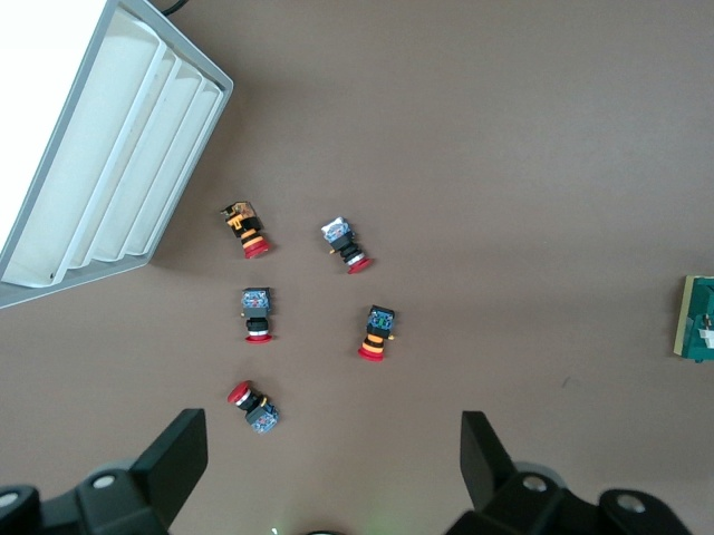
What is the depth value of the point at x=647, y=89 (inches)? 23.3 inches.
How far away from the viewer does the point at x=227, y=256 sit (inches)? 24.8 inches.
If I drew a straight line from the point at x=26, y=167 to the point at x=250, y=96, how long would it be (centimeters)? 32.8 centimeters.
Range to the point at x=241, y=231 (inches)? 23.4 inches.
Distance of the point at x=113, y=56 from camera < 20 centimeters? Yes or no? No.
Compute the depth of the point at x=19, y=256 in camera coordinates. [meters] 0.368 meters.
